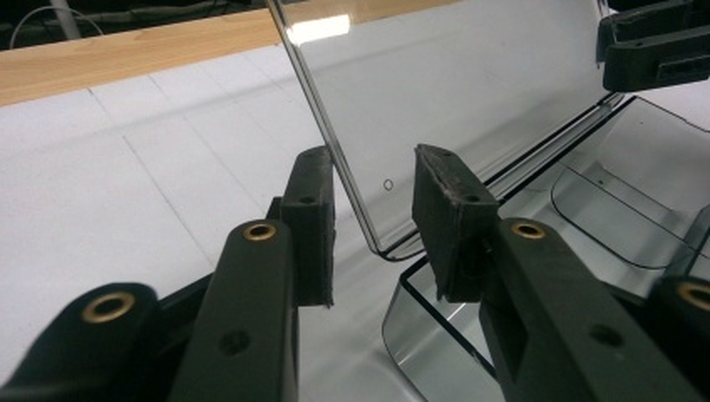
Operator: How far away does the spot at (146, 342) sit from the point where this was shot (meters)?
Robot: 0.05 m
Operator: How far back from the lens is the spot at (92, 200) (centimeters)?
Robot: 15 cm
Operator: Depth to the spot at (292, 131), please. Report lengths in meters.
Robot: 0.20 m
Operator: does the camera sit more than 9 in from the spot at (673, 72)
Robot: no
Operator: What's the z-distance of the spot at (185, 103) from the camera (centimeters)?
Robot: 20 cm
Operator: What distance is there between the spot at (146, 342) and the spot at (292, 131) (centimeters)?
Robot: 16 cm
